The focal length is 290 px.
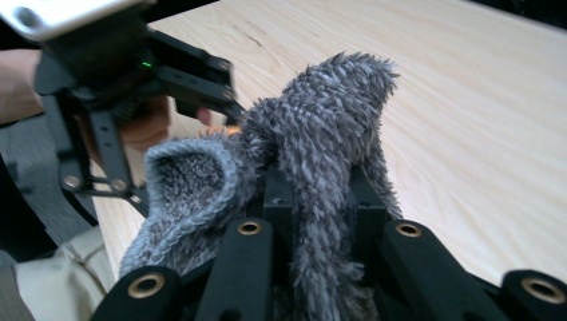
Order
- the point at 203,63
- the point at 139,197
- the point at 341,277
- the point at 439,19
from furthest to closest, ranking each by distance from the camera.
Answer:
the point at 439,19 → the point at 203,63 → the point at 139,197 → the point at 341,277

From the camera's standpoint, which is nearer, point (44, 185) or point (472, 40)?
point (472, 40)

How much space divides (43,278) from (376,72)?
1.280 ft

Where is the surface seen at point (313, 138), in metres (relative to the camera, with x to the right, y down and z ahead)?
(0.009, -0.006, 0.082)

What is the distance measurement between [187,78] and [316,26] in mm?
331

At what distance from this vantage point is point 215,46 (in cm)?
43.0

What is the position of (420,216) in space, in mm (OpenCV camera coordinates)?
(110, 43, 231)

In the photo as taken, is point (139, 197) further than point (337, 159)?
Yes

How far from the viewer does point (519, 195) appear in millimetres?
236

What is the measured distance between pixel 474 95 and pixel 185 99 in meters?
0.31

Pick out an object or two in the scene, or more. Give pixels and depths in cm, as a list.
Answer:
- grey cloth (321,126): 8.2 cm

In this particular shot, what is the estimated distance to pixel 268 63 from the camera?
1.281 feet

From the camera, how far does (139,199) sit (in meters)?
0.16

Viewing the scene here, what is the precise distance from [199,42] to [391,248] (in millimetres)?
452

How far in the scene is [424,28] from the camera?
42.2cm

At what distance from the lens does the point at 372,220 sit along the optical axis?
0.07 meters

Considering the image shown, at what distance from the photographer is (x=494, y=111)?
301 mm

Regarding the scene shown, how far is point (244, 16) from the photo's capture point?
19.23 inches
